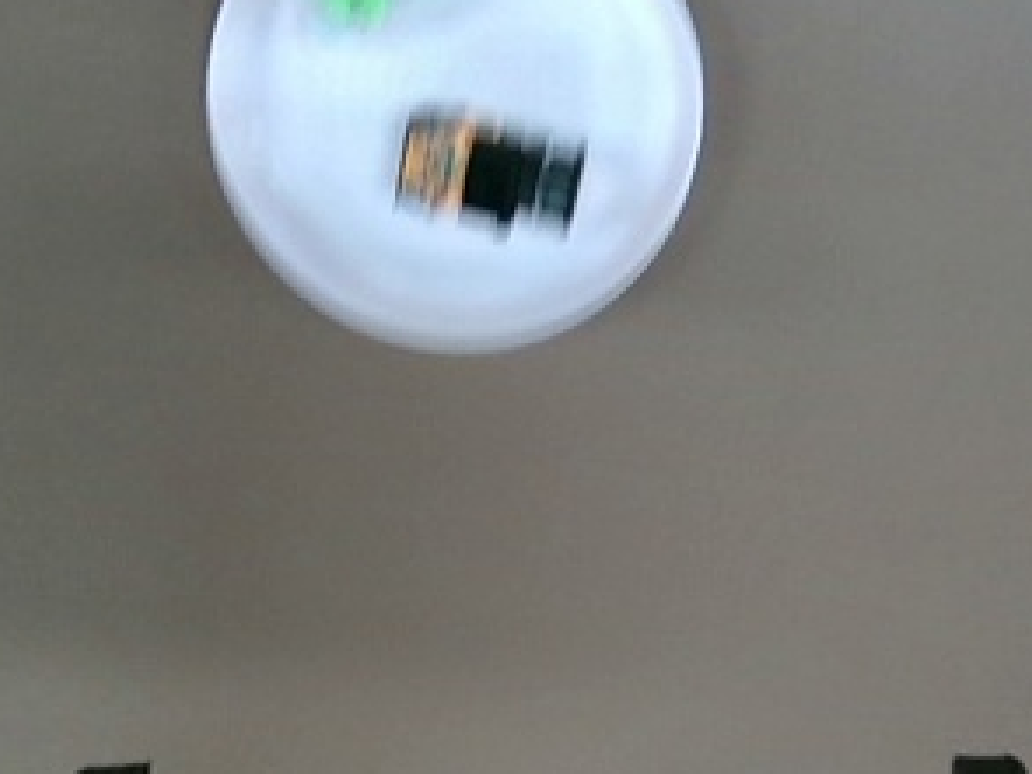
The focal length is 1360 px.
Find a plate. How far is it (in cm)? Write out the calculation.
Pixel: (460, 61)
Edge pixels: (208, 96), (701, 96)
Size in pixels = 701 - 208 = 493 px
True size ≈ 18.5 cm
Distance from the camera = focal length × true size / size in pixels = 1360 × 18.5 / 493 = 51.0 cm
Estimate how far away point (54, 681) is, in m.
0.599
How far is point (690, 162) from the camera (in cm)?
51.4
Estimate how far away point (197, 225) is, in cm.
53.6
